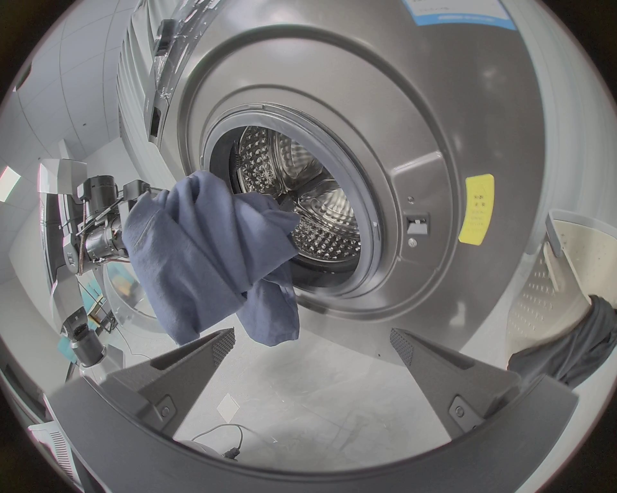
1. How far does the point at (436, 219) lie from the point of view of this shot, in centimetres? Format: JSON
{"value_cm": 11}
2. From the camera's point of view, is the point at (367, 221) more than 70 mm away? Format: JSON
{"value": true}
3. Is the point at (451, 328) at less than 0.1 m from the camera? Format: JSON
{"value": false}
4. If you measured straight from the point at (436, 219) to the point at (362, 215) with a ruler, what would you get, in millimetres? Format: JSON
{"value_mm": 64}
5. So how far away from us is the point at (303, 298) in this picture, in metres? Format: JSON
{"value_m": 0.37}
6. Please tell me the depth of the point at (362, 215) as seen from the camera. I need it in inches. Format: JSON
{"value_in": 6}
